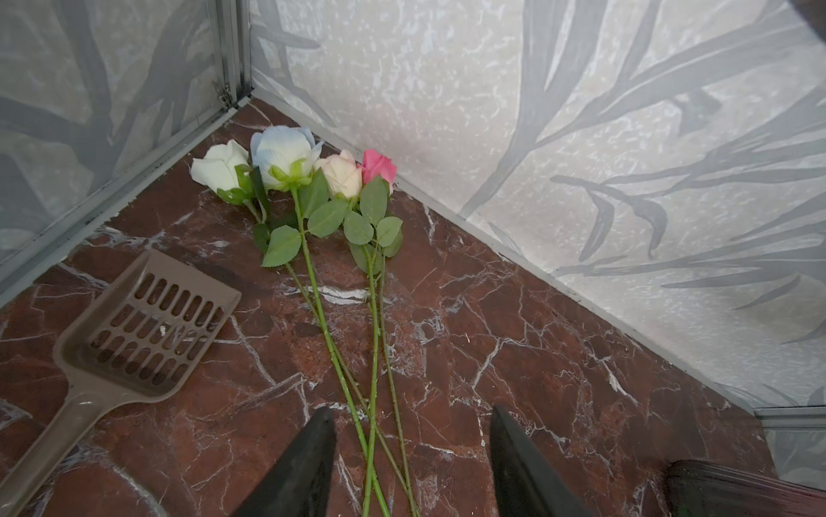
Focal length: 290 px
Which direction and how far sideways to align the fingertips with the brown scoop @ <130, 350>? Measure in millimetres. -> 232 millimetres left.
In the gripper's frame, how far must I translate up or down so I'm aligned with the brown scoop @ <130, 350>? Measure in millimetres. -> 85 millimetres down.
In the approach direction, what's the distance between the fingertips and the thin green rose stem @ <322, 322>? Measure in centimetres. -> 18.6 centimetres.
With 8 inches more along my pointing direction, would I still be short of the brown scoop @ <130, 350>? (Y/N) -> N.
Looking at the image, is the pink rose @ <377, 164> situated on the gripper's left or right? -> Left.
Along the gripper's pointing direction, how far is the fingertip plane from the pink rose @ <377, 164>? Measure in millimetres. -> 334 millimetres.
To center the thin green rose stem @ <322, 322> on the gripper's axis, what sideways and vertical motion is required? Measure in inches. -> 3.6 inches left / 4.2 inches down.
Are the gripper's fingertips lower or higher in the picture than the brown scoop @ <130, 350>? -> Lower.
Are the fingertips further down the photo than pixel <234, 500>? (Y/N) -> N.
